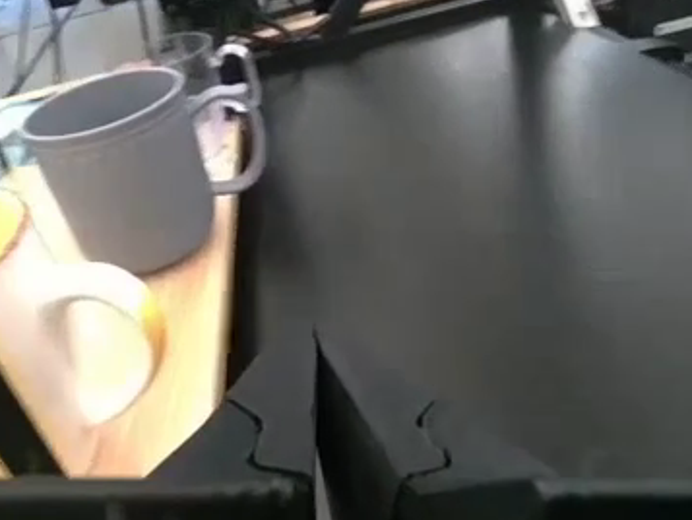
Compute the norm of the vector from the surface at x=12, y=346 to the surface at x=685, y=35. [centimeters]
Approximately 83.8 cm.

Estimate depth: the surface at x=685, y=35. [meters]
Approximately 0.790 m.

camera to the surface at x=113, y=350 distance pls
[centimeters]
Approximately 23.3 cm.

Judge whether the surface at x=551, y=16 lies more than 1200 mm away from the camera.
No.

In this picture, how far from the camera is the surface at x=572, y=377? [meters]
Approximately 0.297 m.

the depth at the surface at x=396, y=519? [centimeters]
Approximately 6.4 cm.

